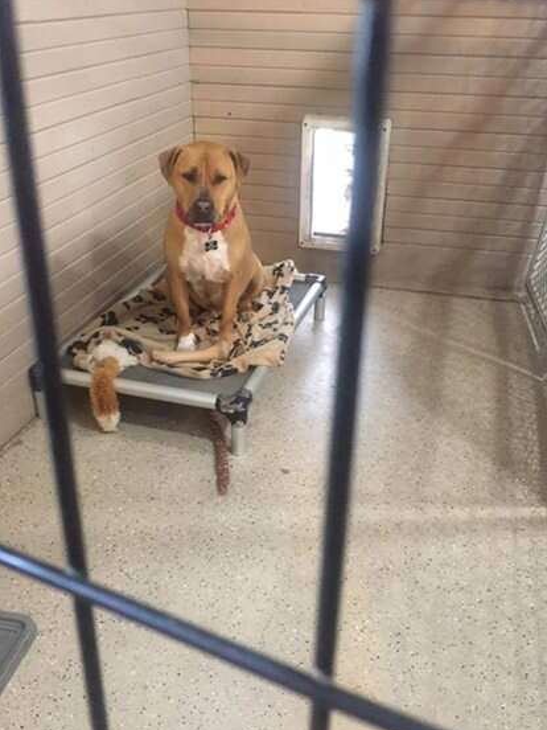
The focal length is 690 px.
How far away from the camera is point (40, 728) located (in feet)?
4.43

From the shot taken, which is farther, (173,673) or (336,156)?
(336,156)

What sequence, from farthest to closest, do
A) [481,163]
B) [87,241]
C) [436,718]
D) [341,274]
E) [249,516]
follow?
1. [481,163]
2. [87,241]
3. [249,516]
4. [436,718]
5. [341,274]

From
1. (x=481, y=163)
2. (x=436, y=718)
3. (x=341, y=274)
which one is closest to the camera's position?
(x=341, y=274)

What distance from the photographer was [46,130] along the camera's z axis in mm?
2183

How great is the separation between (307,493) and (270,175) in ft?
5.87

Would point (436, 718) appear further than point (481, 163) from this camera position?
No

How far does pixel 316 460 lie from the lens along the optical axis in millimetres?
2147

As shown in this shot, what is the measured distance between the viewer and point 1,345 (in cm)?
208

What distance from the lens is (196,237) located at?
2305 millimetres

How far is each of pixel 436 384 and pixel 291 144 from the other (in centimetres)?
135

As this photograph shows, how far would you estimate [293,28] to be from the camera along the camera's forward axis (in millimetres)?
2965

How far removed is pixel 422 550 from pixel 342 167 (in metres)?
2.02

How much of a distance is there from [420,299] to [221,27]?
4.95ft

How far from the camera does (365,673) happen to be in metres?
1.47

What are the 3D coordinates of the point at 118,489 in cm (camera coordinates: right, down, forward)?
(-45, 36, 198)

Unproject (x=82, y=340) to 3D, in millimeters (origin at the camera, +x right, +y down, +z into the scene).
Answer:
(-653, -83, 2349)

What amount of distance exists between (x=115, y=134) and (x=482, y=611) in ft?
6.74

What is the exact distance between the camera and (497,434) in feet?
7.49

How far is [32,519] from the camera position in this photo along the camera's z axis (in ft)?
6.08

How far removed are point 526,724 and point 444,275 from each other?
2262mm

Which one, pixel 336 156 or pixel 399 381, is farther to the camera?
pixel 336 156

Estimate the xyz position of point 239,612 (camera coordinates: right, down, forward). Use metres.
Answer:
(-0.08, 0.58, 1.61)
